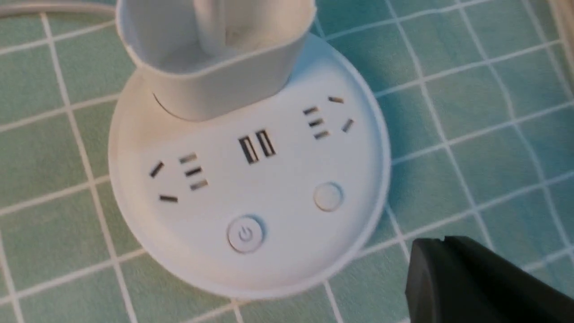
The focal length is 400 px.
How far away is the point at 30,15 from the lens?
216 millimetres

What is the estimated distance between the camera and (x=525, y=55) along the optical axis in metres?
0.257

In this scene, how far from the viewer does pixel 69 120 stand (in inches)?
8.23

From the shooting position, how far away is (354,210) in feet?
0.630

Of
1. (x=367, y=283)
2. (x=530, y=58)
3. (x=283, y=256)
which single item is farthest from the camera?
(x=530, y=58)

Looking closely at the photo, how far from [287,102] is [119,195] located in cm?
8.9

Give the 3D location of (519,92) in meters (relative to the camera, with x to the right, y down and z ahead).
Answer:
(0.142, -0.045, 0.250)

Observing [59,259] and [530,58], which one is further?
[530,58]

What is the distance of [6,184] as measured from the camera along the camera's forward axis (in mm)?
200

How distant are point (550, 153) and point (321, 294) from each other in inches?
6.42

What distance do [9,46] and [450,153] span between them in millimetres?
248

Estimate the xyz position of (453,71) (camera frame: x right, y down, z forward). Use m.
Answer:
(0.100, -0.058, 0.247)

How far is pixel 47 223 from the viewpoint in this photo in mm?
199

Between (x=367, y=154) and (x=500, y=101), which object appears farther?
(x=500, y=101)

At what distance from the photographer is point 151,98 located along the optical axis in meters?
0.187

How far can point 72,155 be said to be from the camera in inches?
8.12

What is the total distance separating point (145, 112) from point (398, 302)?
16.1 centimetres

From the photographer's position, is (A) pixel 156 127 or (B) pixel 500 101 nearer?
(A) pixel 156 127

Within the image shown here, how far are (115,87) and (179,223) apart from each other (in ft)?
0.289

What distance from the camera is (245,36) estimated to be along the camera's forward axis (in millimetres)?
197

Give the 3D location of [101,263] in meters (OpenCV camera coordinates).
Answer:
(-0.092, 0.047, 0.200)

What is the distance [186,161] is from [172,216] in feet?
0.083

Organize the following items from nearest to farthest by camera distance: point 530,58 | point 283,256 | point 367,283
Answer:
point 283,256
point 367,283
point 530,58
